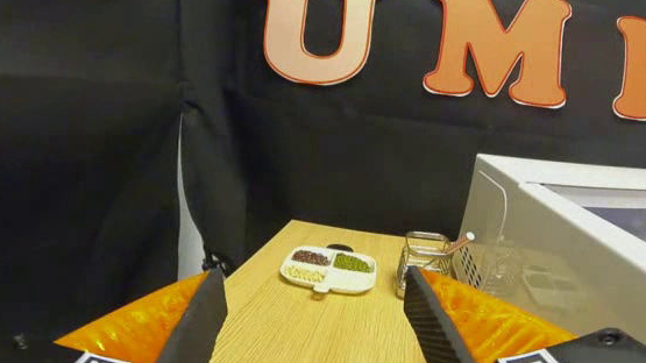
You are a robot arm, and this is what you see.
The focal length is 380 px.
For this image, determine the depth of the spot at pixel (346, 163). 96.0 centimeters.
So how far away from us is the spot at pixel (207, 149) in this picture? 108.1 centimeters.
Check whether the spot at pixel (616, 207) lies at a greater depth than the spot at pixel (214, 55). No.
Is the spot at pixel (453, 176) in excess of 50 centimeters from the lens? Yes.
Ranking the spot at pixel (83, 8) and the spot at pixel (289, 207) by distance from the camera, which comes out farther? The spot at pixel (289, 207).
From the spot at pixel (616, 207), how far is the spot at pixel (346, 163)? 67.3 centimeters.
